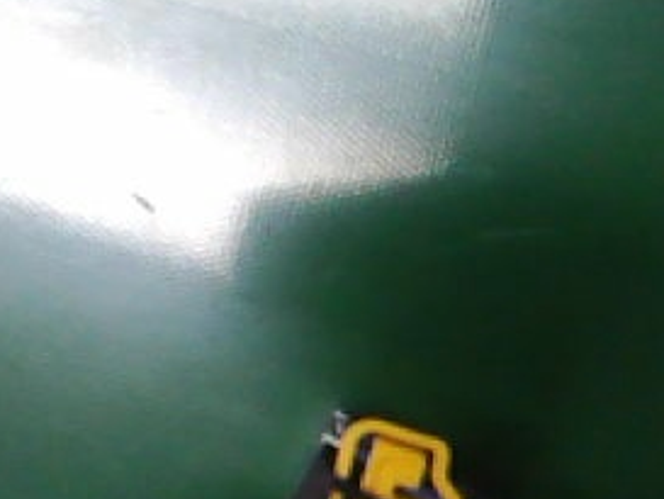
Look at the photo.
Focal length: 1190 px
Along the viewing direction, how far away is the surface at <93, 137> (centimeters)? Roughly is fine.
17 cm
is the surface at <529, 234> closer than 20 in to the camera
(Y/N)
Y
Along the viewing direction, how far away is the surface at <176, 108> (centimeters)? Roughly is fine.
17 cm
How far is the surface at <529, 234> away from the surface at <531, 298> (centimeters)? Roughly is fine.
1 cm
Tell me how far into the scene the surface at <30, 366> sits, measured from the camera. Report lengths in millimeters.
172 mm
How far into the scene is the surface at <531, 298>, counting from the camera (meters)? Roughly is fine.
0.17 m
